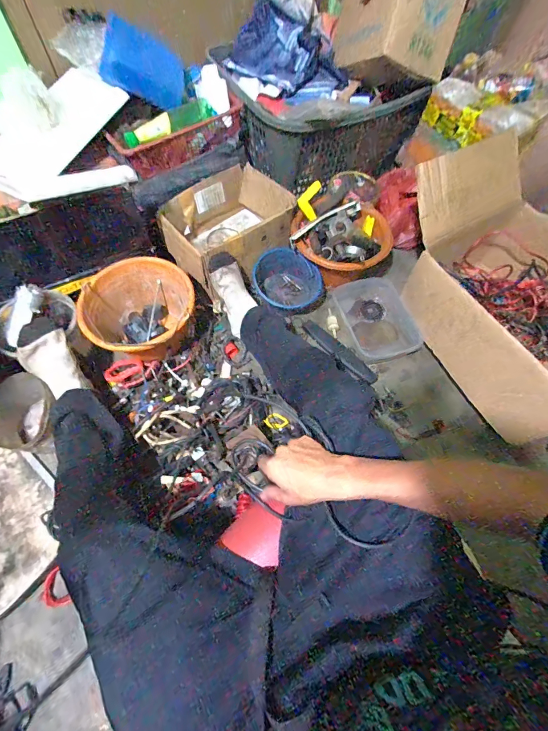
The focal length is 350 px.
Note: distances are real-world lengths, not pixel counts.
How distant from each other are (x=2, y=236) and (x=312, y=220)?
692mm

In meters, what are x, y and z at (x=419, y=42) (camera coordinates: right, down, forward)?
(0.356, -0.790, 0.870)

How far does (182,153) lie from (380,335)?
2.253ft

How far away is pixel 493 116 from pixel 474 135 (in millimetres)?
50

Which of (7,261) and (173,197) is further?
(173,197)

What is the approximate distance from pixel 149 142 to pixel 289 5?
0.564m

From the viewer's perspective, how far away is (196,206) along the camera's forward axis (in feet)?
3.075

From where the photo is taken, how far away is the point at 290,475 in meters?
0.447

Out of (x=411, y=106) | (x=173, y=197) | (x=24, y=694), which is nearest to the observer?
(x=24, y=694)

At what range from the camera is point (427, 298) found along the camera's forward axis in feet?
2.866

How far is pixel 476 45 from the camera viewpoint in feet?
3.184

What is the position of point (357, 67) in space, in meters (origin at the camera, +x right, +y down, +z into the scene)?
(0.216, -0.771, 0.918)

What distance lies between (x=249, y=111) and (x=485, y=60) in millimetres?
709

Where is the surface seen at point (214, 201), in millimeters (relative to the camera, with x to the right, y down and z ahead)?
(-163, -447, 968)

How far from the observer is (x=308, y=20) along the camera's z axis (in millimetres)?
954

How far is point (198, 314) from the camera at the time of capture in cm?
92.3

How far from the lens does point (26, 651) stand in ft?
2.128

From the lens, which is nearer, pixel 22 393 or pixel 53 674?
pixel 53 674

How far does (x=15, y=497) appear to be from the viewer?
749mm

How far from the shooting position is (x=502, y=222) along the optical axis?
1.052 meters

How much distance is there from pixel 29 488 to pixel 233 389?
1.603 feet

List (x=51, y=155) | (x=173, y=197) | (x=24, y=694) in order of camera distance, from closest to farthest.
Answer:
1. (x=24, y=694)
2. (x=51, y=155)
3. (x=173, y=197)
